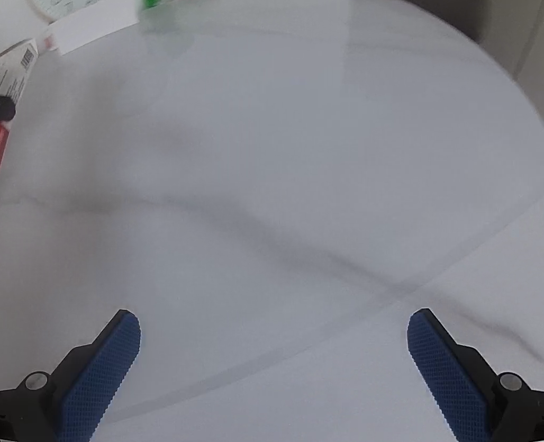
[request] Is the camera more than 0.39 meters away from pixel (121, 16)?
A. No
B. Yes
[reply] B
